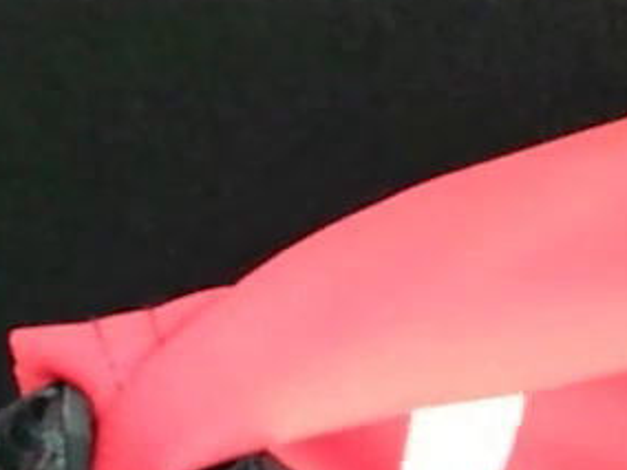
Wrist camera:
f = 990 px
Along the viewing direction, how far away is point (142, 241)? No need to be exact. 22 cm
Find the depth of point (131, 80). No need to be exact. 22 cm
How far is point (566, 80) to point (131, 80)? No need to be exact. 9 cm
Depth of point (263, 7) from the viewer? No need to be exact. 22 cm
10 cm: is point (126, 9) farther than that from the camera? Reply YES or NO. YES
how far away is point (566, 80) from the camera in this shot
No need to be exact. 22 cm
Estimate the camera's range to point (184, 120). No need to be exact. 22 cm
